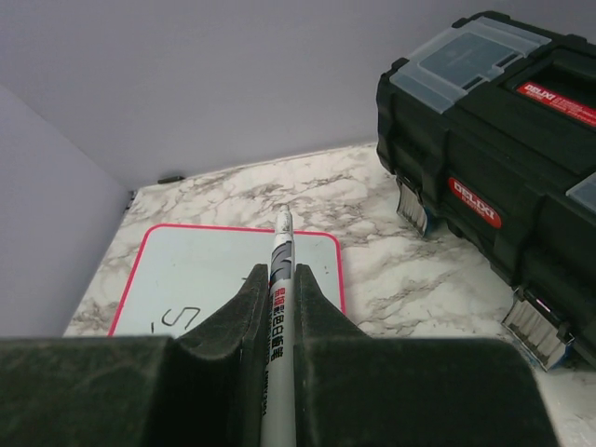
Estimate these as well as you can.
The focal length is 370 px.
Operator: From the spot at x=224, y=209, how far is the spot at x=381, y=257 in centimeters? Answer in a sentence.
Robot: The direct distance between the spot at x=224, y=209 and the spot at x=381, y=257 works out to 36.0 centimeters.
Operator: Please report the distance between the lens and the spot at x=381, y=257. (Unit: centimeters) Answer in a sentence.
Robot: Seen from the camera, the spot at x=381, y=257 lies at a depth of 55.4 centimeters.
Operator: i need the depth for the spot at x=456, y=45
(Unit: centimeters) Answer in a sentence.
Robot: From the viewpoint of this photo, the spot at x=456, y=45 is 43.8 centimeters away.
